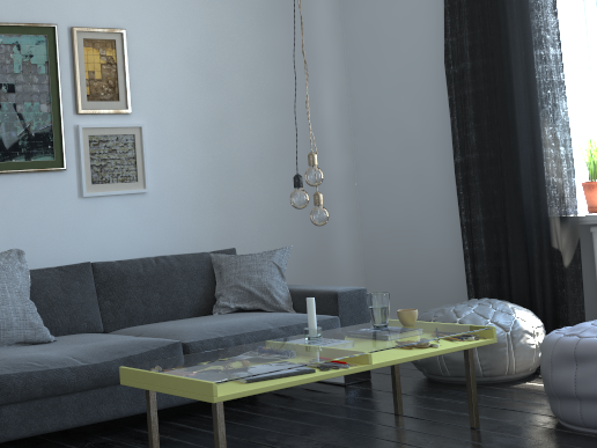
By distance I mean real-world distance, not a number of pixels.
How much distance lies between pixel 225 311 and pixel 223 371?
429cm

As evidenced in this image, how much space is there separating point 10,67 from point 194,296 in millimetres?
1595

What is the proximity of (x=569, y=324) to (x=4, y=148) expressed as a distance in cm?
314

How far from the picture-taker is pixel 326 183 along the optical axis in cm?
681

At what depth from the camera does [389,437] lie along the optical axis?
13.7ft

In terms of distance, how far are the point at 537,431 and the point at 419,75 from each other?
114 inches

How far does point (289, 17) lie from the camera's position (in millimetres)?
6648

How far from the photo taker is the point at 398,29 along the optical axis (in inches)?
258

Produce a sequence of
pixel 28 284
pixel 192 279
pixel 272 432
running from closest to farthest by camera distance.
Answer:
1. pixel 272 432
2. pixel 28 284
3. pixel 192 279

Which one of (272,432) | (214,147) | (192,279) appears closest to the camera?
(272,432)

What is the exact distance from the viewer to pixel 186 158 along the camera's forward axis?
20.0 feet

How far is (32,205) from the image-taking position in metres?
5.44

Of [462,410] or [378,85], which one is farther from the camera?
[378,85]

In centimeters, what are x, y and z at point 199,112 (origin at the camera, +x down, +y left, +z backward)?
(-68, 60, -616)

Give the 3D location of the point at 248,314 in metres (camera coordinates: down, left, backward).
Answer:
(0.47, 0.27, -5.37)

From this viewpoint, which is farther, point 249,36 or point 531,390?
point 249,36

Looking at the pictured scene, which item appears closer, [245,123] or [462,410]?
[462,410]

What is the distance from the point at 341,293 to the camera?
5.31m

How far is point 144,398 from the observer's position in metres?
4.53

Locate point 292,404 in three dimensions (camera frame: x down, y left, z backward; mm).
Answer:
(852, 35, -4939)

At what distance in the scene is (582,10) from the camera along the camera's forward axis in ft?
19.9

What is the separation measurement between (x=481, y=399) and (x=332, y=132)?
8.47 feet

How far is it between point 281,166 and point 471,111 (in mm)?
1294
